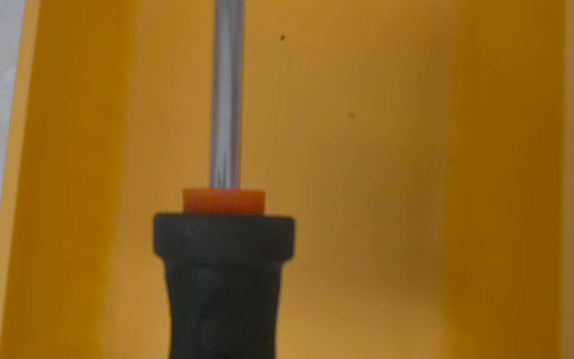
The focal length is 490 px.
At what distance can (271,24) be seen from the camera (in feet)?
0.686

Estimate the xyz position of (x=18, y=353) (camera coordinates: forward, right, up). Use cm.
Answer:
(14.1, -8.6, -5.2)

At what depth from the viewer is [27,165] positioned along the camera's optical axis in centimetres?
14.3

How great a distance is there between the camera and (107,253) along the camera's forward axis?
7.62 inches

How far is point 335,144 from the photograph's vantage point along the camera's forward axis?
204mm

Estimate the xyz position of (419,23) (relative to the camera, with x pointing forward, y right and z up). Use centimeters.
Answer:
(20.9, 5.1, 5.8)

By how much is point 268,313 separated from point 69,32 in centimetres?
12.9

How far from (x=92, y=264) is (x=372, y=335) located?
0.114m

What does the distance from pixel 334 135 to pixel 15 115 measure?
12.0 cm

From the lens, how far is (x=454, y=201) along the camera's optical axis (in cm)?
19.7

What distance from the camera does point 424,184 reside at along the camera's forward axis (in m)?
0.201

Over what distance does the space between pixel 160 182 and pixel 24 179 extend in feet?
0.208

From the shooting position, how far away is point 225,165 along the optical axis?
0.294 feet

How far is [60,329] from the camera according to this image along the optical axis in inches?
6.43

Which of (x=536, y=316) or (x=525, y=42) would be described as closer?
(x=536, y=316)

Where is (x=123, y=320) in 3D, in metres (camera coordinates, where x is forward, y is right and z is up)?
(0.192, -0.069, -0.055)

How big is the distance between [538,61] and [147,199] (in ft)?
0.472

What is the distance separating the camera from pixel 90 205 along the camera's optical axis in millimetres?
182

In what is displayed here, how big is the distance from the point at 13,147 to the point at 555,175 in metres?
0.156
